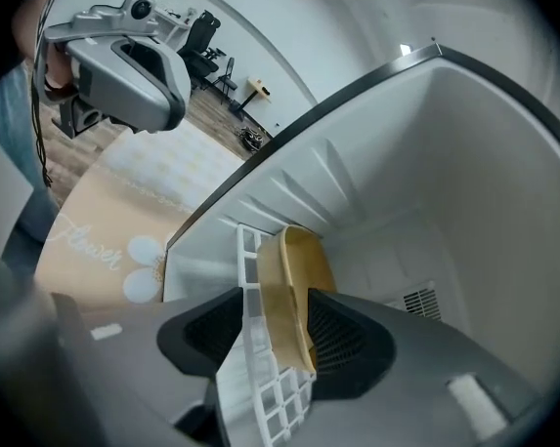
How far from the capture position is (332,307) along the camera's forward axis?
70mm

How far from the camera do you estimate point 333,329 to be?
0.228 ft

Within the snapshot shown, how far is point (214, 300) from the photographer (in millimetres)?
74

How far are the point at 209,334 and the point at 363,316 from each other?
0.074 metres

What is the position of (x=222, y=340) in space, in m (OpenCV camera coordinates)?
(-0.034, 0.071, 0.073)

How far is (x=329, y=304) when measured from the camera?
0.241 ft

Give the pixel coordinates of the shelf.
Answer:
(257, 404)

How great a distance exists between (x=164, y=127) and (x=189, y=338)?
109 millimetres

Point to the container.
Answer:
[295,265]

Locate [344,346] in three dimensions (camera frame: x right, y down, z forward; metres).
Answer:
(0.033, 0.063, 0.060)

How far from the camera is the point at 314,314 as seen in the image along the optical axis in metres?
0.091

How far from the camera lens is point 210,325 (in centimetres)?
6.3

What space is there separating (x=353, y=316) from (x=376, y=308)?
14mm

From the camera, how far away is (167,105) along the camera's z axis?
2.05 inches

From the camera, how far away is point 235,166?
57.5 centimetres
